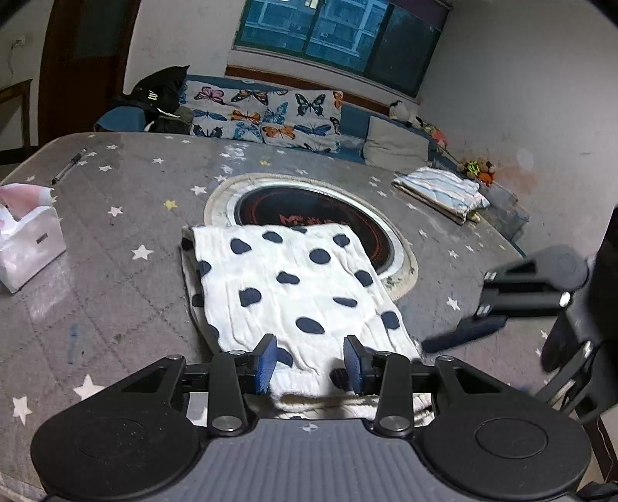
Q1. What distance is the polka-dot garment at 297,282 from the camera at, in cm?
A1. 24.4 cm.

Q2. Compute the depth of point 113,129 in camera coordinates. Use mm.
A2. 1020 mm.

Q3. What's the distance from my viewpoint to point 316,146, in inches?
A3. 76.3 in.

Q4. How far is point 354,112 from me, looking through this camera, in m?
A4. 2.009 m.

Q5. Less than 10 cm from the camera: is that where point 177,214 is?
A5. No.

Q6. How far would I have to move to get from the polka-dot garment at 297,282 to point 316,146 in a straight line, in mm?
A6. 1920 mm.

